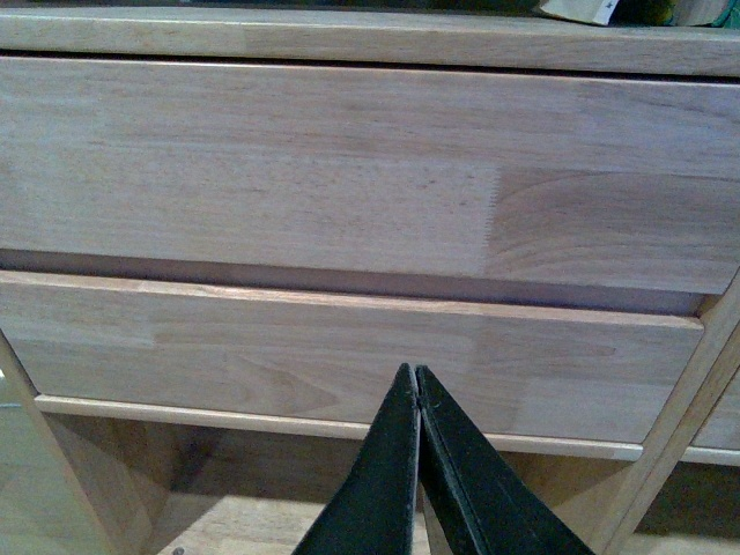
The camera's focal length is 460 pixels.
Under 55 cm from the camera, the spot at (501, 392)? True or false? true
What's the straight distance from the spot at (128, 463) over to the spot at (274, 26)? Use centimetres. 57.3
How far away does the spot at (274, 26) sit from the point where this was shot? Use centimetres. 24.2
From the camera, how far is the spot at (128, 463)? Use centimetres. 59.4
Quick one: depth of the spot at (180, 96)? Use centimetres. 26.4
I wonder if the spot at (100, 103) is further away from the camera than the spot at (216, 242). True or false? false
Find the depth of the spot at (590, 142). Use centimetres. 25.9
